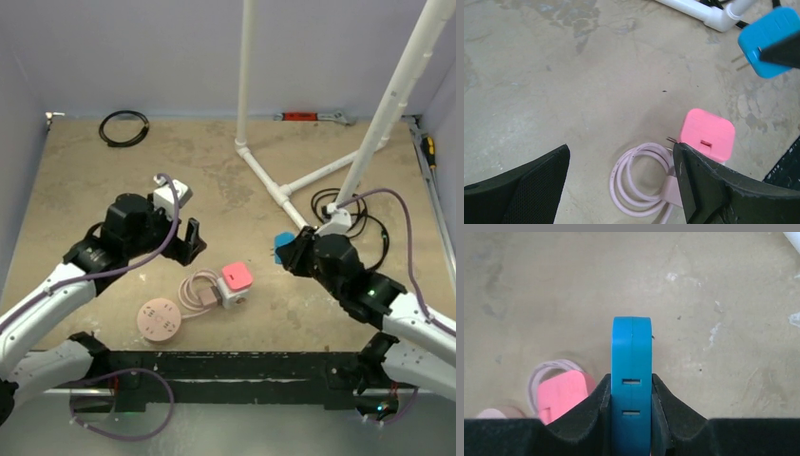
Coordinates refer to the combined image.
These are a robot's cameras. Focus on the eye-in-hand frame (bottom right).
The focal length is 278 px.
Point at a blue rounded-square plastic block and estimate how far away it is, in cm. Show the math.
Location: (631, 346)
Edges: (610, 389), (651, 389)
Size in pixels = 651 - 610 = 41 px
True size: about 1.6 cm
Distance = focal length * true size / size in pixels = 278 * 1.6 / 41 = 10.8 cm
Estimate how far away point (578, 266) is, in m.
0.37
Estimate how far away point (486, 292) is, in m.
0.47
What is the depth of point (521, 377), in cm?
39.6
